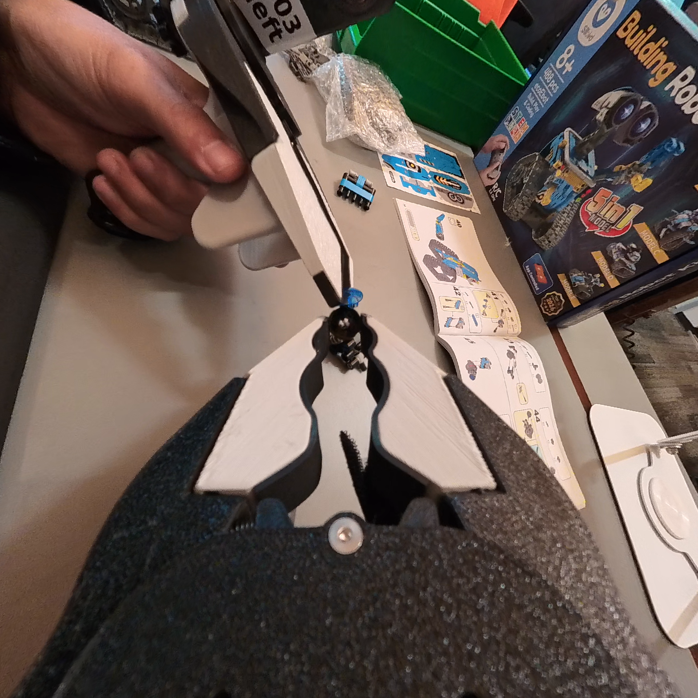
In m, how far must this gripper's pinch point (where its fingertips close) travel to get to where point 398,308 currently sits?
0.148

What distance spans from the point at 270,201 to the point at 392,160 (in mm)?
341

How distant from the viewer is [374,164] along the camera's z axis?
37.0 cm

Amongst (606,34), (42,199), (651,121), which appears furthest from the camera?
(606,34)

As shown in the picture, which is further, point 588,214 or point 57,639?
point 588,214

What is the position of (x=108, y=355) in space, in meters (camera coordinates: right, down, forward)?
(-0.141, 0.004, 0.171)

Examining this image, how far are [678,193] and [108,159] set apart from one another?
0.446 m

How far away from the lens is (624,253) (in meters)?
0.312

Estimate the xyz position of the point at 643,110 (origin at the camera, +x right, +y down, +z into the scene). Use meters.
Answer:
(0.295, -0.238, 0.293)

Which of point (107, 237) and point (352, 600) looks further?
point (107, 237)

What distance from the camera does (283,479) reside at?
0.218 ft

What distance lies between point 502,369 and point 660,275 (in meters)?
0.182

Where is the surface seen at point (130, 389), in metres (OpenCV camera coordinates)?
(-0.126, 0.024, 0.169)

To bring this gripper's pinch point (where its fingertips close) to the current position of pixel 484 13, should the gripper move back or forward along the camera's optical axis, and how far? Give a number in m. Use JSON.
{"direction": "forward", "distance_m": 0.368}

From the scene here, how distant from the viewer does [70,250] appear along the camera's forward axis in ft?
0.605

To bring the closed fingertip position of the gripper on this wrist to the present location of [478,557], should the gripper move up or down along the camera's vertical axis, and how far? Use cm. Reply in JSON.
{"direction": "down", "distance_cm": 5.0}

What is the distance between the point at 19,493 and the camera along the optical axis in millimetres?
135

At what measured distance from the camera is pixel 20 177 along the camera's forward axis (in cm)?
17.2

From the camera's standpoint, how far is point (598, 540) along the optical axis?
0.280 metres

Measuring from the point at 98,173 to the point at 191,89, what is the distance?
71mm

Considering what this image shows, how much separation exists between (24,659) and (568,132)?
60.7 centimetres

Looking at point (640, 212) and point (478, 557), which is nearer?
point (478, 557)

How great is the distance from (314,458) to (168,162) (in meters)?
0.164

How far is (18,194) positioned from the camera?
168mm

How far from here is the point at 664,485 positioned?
34.2cm

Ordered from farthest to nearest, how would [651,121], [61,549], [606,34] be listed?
[606,34]
[651,121]
[61,549]

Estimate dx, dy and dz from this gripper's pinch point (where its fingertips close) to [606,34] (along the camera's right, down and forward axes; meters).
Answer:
(0.282, -0.328, 0.167)
